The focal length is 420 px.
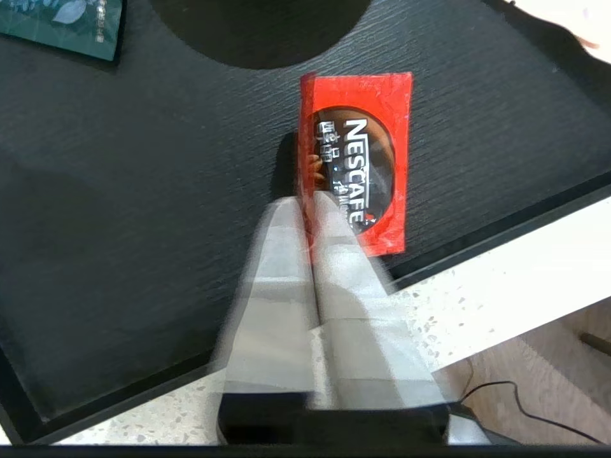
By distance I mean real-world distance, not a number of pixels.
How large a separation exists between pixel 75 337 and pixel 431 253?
0.16 metres

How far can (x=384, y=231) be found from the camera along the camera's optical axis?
0.15 m

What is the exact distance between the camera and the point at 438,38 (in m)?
0.18

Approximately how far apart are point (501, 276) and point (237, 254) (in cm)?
11.8

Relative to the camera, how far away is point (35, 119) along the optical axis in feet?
0.54

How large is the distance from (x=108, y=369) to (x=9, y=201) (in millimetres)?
85

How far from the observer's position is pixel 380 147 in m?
0.15

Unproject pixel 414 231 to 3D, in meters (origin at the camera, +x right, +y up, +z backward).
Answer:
(0.046, -0.001, -0.184)

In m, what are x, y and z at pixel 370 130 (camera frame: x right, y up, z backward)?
(0.022, 0.034, -0.145)

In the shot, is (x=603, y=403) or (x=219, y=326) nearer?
(x=219, y=326)

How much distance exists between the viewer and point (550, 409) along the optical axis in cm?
112.8

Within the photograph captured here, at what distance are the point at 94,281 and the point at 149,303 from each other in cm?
2.6

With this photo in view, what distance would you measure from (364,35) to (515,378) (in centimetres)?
115.4

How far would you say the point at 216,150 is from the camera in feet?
0.57

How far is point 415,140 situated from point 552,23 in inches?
2.79

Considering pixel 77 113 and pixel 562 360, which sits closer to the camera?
pixel 77 113

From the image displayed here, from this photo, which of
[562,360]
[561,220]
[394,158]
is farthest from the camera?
[562,360]

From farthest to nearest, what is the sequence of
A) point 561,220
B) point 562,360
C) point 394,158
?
1. point 562,360
2. point 561,220
3. point 394,158

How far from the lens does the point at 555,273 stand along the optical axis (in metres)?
0.20

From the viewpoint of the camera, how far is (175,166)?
0.17m

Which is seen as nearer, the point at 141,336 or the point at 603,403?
the point at 141,336

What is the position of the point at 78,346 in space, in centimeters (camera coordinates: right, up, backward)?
(-10.1, -5.2, -17.4)

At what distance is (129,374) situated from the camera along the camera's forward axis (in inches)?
7.02
